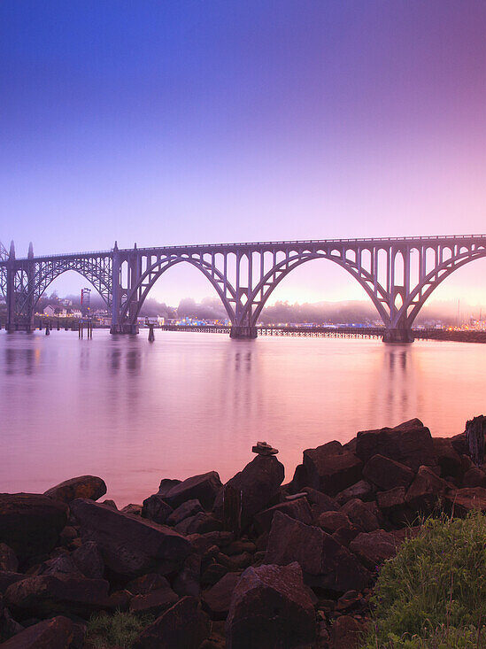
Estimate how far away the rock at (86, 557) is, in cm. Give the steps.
Endpoints: (87, 541), (87, 578)
Physical size ≈ 31.4 cm
Size in pixels = 578 - 541 = 37 px
Focal length ≈ 560 px
Distance = focal length × physical size / size in pixels = 560 × 31.4 / 37 = 475.2 cm
